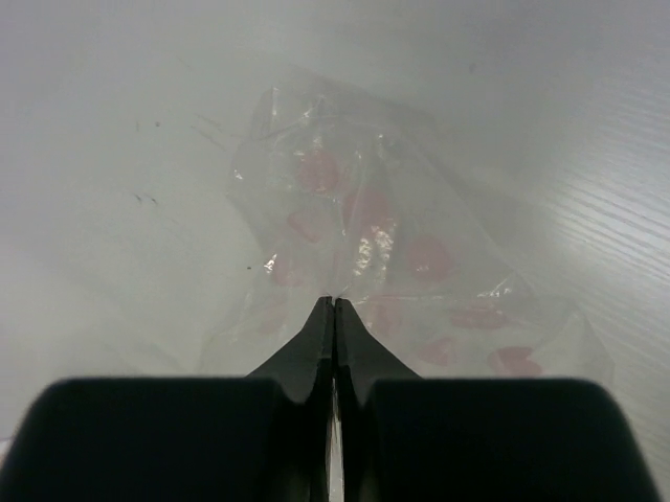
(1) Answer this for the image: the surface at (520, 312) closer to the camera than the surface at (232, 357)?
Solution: yes
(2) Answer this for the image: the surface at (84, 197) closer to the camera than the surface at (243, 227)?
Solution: no
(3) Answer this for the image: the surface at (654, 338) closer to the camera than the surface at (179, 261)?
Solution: yes
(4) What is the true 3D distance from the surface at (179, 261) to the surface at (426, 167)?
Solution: 0.213 meters
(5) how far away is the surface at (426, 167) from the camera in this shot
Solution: 0.229 meters
